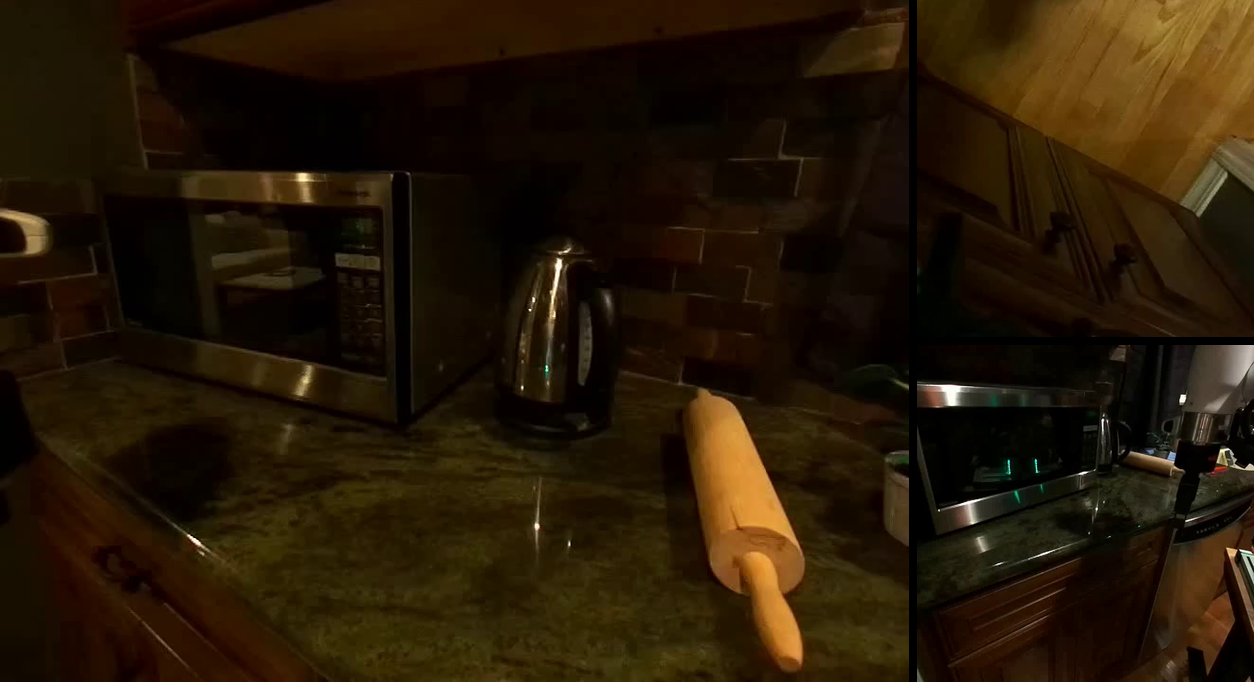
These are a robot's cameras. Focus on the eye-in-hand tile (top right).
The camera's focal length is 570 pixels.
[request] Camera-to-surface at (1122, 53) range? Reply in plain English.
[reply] The camera is separated from the surface at (1122, 53) by 4.2 feet.
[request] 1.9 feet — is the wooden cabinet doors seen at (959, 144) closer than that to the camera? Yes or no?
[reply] no
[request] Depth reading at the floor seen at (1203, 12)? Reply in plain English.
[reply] In this image, the depth of the floor seen at (1203, 12) is roughly 4.2 feet.
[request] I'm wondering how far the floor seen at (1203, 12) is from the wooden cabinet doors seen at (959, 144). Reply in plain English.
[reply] A straight line from the wooden cabinet doors seen at (959, 144) to the floor seen at (1203, 12) would be 2.4 feet long.
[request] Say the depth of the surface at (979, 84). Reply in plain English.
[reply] The distance between the lens and the surface at (979, 84) is 4.1 feet.
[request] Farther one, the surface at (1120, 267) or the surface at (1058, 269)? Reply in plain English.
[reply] Looking at the surface at (1120, 267) and the surface at (1058, 269), the one further back is the surface at (1120, 267).
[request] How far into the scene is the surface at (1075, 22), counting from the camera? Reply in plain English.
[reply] The surface at (1075, 22) has a depth from the camera of 4.1 feet.
